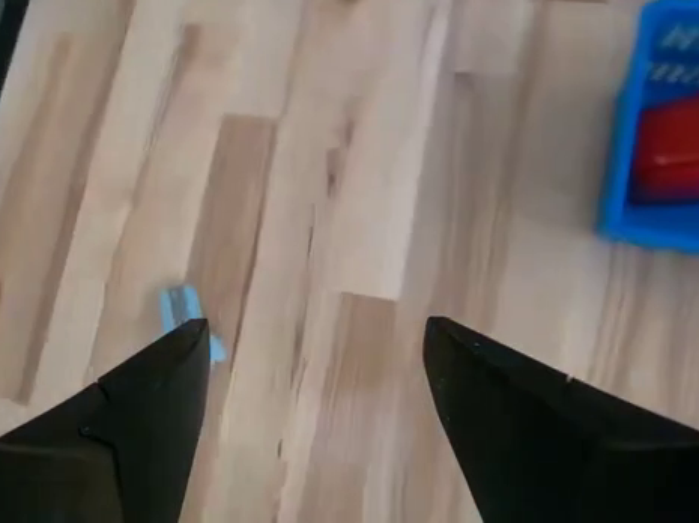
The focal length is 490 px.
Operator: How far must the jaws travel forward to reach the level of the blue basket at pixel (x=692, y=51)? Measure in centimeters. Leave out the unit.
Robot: 15.7
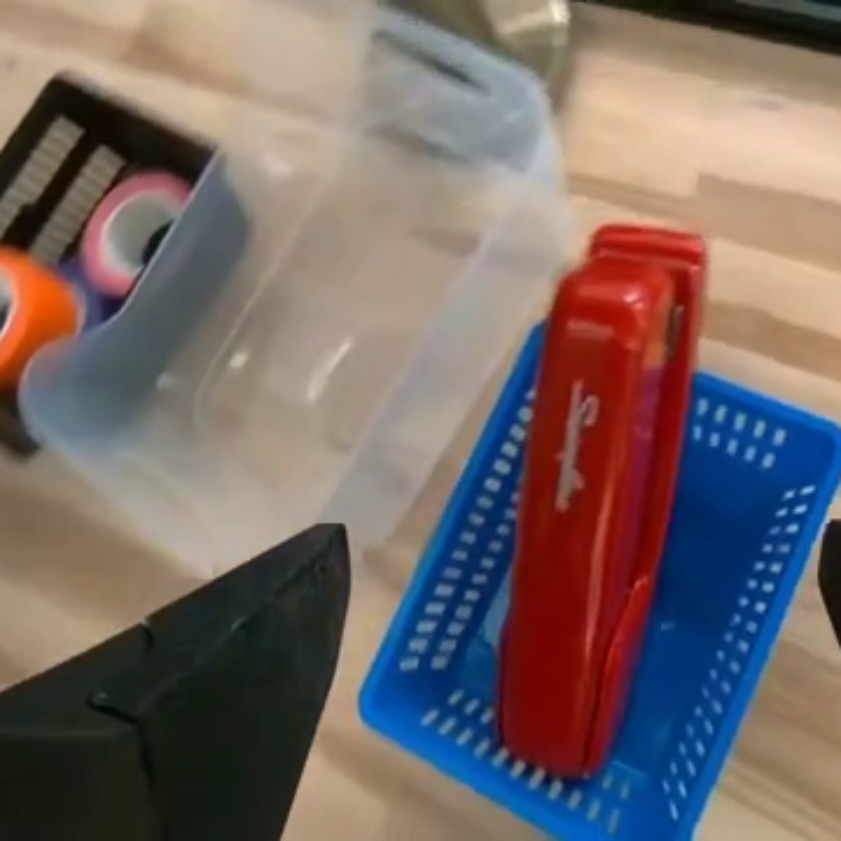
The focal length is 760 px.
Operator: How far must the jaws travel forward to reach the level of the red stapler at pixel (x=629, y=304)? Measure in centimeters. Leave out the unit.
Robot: 10.0
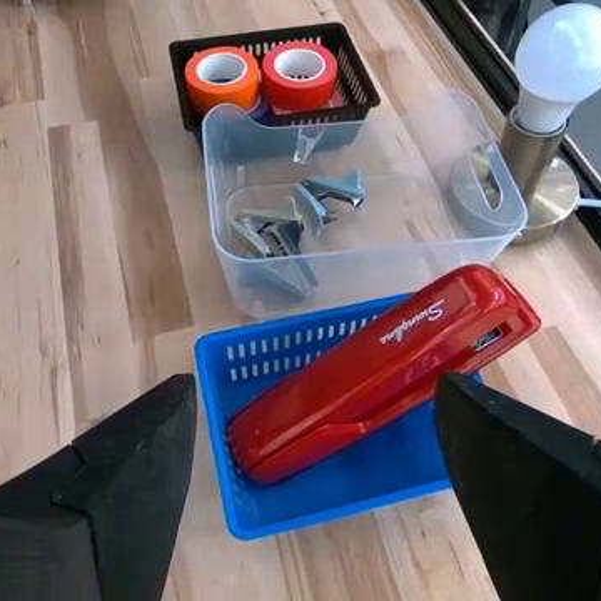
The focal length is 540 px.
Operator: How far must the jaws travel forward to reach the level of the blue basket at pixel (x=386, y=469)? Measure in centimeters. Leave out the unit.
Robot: 17.3
